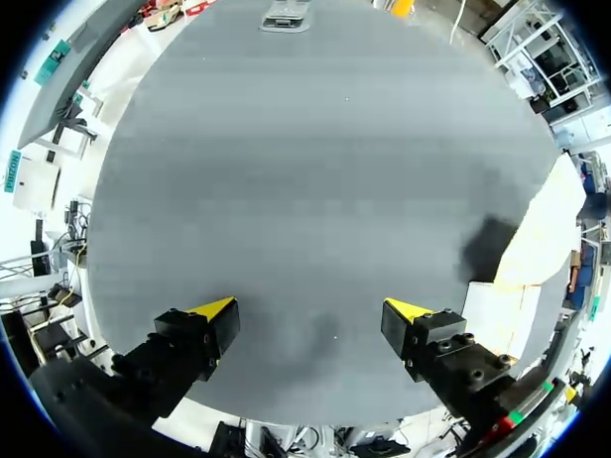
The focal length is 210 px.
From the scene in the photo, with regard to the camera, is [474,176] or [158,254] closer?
[158,254]

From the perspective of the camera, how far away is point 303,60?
0.198 m

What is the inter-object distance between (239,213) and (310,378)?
0.189 m

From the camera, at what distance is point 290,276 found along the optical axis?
0.189 metres

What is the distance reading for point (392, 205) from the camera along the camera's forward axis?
0.643ft

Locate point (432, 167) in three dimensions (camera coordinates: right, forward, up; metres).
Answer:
(0.145, 0.200, 0.071)

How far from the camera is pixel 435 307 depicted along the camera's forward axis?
195 mm

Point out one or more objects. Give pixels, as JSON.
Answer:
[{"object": "box", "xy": [533, 247]}]

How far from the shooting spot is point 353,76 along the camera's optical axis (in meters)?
0.200

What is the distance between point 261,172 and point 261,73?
5.15 inches

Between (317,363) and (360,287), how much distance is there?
3.69 inches

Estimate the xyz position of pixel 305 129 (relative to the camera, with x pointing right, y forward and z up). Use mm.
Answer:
(-1, 194, 100)

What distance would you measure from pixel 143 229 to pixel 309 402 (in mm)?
277

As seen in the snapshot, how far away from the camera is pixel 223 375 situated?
0.182 meters

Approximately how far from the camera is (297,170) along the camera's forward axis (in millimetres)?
193

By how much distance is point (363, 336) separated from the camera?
191mm
